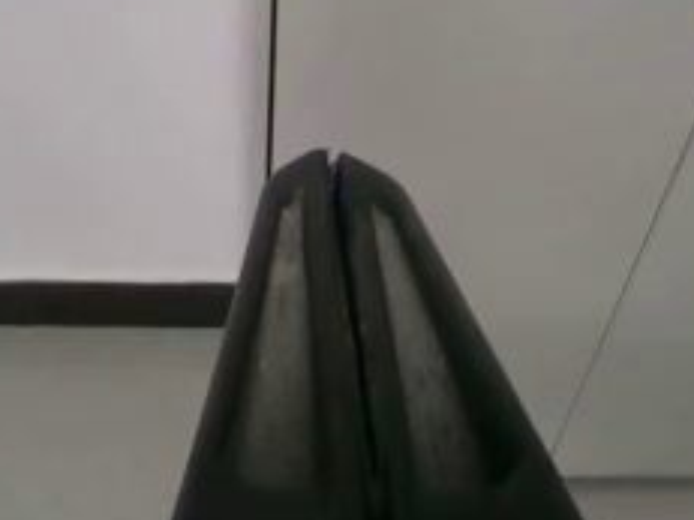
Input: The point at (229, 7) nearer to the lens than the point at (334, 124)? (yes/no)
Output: No.
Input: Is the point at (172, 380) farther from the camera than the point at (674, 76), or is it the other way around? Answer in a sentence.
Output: The point at (172, 380), it's more distant.
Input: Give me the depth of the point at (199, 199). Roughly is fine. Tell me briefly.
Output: About 965mm.
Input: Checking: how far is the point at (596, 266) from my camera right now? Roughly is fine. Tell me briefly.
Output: Estimated at 663mm.
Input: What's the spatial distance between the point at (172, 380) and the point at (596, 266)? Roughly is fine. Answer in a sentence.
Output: It comes to 527mm.
